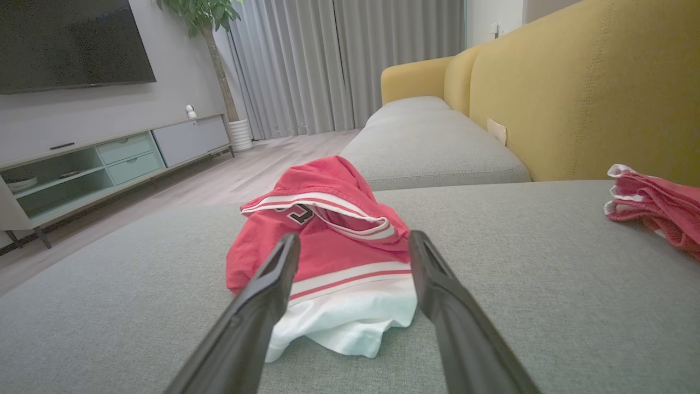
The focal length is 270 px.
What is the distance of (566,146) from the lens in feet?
1.793

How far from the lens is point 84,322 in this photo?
287 mm

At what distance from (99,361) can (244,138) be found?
3621 millimetres

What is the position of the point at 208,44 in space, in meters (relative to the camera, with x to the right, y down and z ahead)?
(-1.664, -2.051, 3.092)

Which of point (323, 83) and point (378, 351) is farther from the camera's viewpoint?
point (323, 83)

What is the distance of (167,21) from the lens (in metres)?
2.712

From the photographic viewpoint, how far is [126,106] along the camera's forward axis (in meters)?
2.327

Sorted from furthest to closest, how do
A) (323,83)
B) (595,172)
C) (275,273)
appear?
(323,83)
(595,172)
(275,273)

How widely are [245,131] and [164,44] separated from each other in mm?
1171

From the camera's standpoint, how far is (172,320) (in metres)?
0.267

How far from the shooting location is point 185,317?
0.268 m

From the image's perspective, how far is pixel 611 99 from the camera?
465mm

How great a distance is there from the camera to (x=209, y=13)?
9.158 ft

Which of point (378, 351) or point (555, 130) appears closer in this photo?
point (378, 351)

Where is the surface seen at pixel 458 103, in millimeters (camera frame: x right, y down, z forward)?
(664, -709, 1641)

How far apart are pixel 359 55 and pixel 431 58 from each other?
92.6 cm

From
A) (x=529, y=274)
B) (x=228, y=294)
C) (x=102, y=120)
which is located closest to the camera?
(x=529, y=274)

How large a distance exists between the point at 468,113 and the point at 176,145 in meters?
2.398

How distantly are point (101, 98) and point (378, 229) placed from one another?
297.8 cm

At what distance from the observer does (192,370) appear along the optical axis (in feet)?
0.183

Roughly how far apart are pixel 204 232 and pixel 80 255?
24.2cm

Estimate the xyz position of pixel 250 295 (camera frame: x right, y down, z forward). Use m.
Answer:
(-0.028, 0.022, 0.077)

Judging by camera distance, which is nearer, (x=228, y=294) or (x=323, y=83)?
(x=228, y=294)
